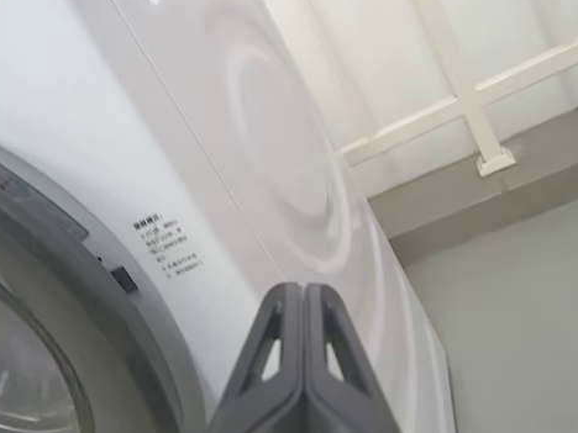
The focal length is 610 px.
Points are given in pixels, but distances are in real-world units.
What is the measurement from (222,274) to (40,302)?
113mm

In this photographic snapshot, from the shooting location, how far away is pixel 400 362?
0.632 meters

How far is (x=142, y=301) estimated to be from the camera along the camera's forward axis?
15.12 inches

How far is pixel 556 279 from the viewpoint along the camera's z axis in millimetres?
907

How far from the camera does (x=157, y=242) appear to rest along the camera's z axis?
38.4 cm

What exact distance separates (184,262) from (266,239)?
0.075m

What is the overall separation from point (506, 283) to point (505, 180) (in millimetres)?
212

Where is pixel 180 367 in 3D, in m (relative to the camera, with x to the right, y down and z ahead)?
(-0.071, 0.099, 0.404)

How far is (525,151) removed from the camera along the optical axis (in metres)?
1.151

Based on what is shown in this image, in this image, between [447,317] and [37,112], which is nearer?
[37,112]

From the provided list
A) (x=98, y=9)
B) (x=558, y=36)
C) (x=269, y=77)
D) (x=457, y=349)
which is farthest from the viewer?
(x=558, y=36)

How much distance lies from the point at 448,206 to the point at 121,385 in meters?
0.835

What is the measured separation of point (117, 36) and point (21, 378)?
335mm

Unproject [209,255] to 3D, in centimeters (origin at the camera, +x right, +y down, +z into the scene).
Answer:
(-5.0, 2.5, 38.4)

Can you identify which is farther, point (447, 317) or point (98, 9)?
point (447, 317)

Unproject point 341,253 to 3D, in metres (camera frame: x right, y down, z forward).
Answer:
(0.051, 0.036, 0.593)

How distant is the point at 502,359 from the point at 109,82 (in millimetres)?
668

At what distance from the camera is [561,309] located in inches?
33.26

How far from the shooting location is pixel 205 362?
0.418 m

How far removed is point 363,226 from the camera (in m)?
0.721

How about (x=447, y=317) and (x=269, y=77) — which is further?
(x=447, y=317)

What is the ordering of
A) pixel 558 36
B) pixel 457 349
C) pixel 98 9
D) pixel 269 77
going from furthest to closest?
pixel 558 36 > pixel 457 349 > pixel 269 77 > pixel 98 9

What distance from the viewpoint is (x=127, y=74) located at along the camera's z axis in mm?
353
